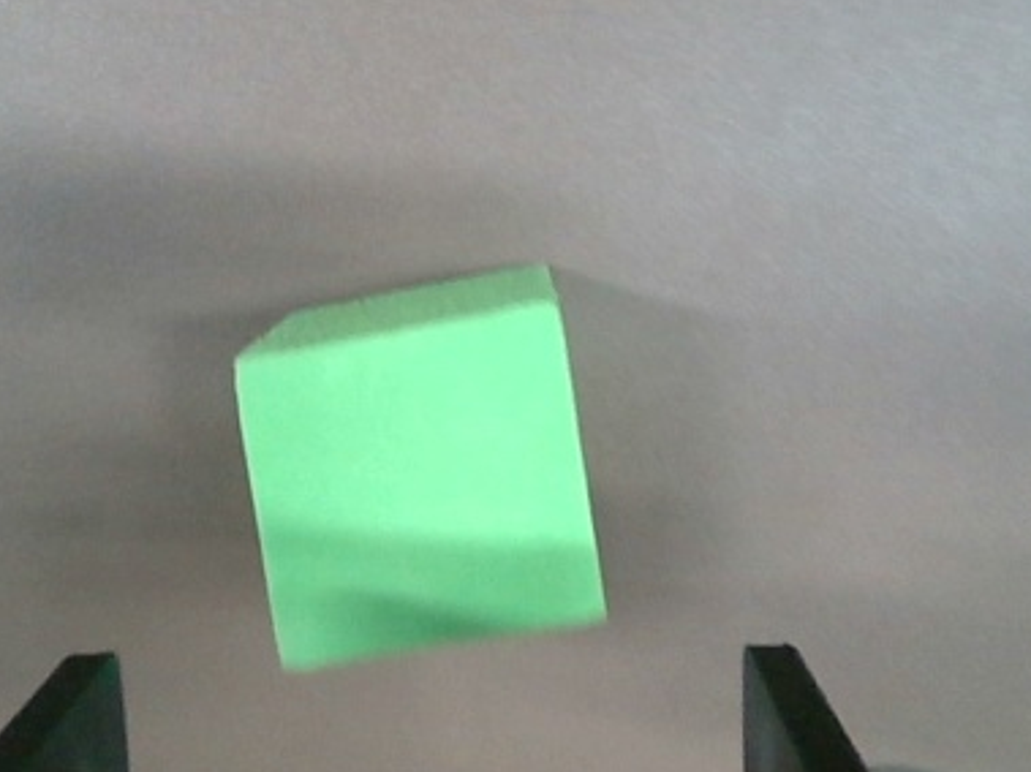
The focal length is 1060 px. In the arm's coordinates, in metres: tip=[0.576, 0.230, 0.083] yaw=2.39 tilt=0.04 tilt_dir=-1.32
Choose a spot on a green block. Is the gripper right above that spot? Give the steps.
Green block: pixel (406, 414)
Spot straight below the gripper: (450, 598)
Error right in the image ≈ -0.007 m
Error up in the image ≈ 0.033 m
Image right, in the arm's axes = (cos(yaw), sin(yaw)) = (cos(2.39), sin(2.39)) = (-0.731, 0.683)
Image up, in the arm's axes = (-sin(yaw), cos(yaw)) = (-0.683, -0.731)
Move = error right × image right + error up × image up = -0.007 × (-0.731, 0.683) + 0.033 × (-0.683, -0.731) = (-0.017, -0.029) m
New position = tip + move = (0.576, 0.230) + (-0.017, -0.029) = (0.559, 0.201) m
Distance to move = √((-0.017)² + (-0.029)²) = 0.034 m
Lined up (within 0.02 m)? 0.034 ≥ 0.02, so no
